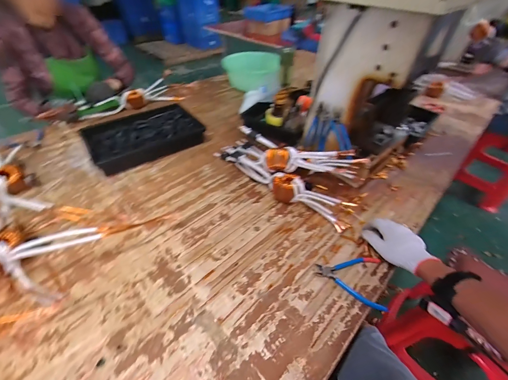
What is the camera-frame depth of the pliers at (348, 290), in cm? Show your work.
Edge pixels: (315, 264), (387, 310)
Actual size across the view ≈ 18.4 cm
Size in pixels = √((387 - 315)² + (310 - 264)²) = 85 px
Focal length ≈ 240 px
Depth = focal length × actual size / size in pixels = 240 × 18.4 / 85 = 52.0 cm
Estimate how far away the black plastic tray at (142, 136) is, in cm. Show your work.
Edge pixels: (89, 155), (197, 119)
Actual size across the view ≈ 41.3 cm
Size in pixels = √((197 - 89)² + (155 - 119)²) = 114 px
Depth = focal length × actual size / size in pixels = 240 × 41.3 / 114 = 86.9 cm
